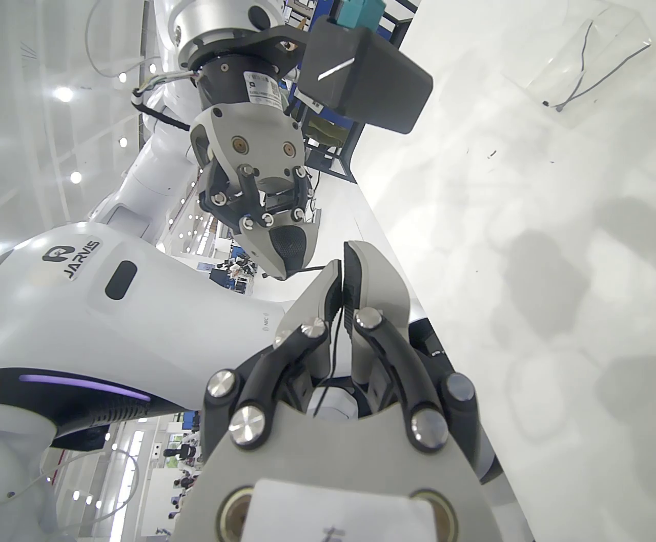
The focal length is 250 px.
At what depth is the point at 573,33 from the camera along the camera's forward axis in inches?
8.82

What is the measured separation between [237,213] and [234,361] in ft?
1.038

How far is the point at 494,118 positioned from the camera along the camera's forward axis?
0.303m

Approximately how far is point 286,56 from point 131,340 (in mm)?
367

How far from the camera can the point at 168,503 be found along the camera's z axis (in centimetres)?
337.8

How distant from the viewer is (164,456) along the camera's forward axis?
144.30 inches

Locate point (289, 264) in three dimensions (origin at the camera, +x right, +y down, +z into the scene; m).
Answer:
(-0.033, 0.006, 0.179)

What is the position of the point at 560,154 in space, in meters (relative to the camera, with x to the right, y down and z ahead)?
(0.216, -0.097, 0.225)

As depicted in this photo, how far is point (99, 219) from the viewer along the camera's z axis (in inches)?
15.04

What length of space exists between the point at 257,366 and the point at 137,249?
1.363 feet

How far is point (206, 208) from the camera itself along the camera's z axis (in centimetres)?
15.0

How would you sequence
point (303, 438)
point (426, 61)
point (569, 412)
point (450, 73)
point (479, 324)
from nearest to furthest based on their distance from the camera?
point (303, 438) → point (569, 412) → point (479, 324) → point (450, 73) → point (426, 61)

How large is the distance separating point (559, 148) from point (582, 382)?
210mm

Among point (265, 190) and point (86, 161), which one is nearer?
point (265, 190)

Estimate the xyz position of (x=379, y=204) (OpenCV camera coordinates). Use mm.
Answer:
(93, -108, 511)

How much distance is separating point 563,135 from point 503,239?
113 millimetres

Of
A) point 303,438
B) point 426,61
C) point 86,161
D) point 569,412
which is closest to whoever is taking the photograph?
point 303,438

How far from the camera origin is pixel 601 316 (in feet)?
0.571

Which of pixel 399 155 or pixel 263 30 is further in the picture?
pixel 399 155

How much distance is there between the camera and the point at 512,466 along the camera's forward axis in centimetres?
20.0

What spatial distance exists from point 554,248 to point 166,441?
18.608ft

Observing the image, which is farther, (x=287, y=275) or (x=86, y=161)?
(x=86, y=161)

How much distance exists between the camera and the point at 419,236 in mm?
380
